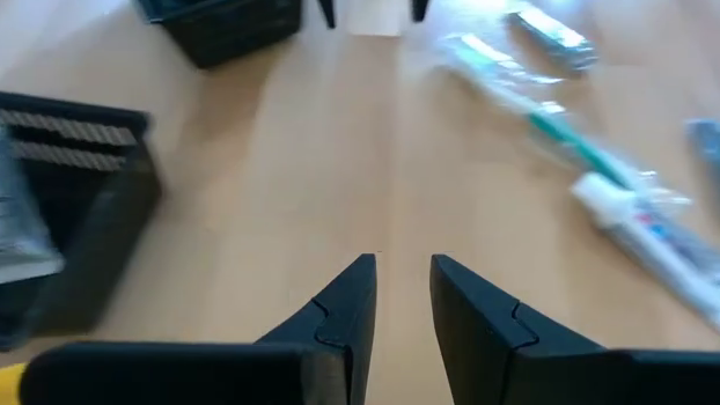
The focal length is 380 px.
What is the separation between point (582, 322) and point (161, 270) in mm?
219

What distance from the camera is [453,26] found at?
29.4 cm

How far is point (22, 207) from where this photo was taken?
194 millimetres

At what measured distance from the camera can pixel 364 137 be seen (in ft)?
0.79

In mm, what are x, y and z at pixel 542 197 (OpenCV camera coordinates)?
(108, -3, 219)

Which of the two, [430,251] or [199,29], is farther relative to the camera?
[199,29]

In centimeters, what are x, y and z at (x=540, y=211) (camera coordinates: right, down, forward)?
(10.4, 0.5, 21.5)

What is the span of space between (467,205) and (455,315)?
5.62 inches

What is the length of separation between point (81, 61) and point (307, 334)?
12.55 inches

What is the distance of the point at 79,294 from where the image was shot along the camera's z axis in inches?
6.34

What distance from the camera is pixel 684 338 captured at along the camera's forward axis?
17.9 centimetres

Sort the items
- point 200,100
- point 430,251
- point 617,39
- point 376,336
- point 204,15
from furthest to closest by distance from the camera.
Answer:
point 617,39, point 200,100, point 204,15, point 430,251, point 376,336

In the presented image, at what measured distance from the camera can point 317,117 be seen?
0.25 metres

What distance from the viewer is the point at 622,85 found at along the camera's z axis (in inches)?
10.35

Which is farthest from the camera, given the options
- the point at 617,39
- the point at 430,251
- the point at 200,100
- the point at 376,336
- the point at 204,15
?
the point at 617,39

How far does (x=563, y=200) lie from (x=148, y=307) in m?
0.23

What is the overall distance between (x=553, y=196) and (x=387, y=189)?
0.325 feet

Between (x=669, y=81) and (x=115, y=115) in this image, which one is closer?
(x=115, y=115)

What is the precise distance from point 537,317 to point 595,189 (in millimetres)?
171

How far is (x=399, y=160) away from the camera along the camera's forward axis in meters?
0.23

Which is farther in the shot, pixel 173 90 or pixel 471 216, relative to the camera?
pixel 173 90

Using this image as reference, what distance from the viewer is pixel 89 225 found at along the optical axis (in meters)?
0.16

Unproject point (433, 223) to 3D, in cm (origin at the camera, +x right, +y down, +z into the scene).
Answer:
(4.2, 1.2, 21.1)
